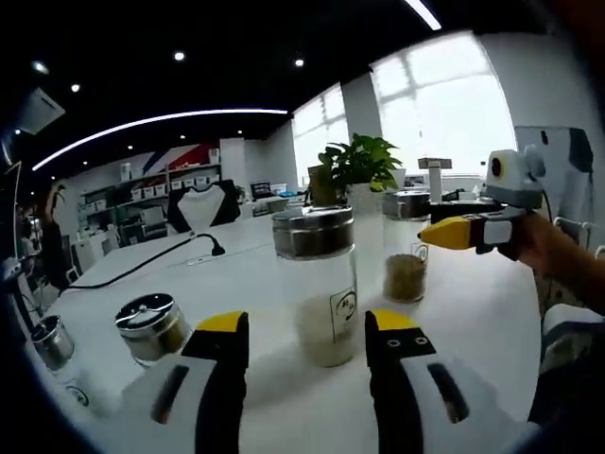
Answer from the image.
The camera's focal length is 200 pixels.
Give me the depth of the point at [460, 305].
Approx. 163 mm

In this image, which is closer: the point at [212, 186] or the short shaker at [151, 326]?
The short shaker at [151, 326]

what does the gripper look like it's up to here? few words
grasping a glass jar

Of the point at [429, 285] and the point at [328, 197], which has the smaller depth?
The point at [429, 285]

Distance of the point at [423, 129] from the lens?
Approx. 1856 mm

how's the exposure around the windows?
The windows are blown out to white while the ceiling is very dark.

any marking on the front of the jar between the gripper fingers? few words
small label with dark print

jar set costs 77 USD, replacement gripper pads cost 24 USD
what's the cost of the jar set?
The jar set costs 77 USD.

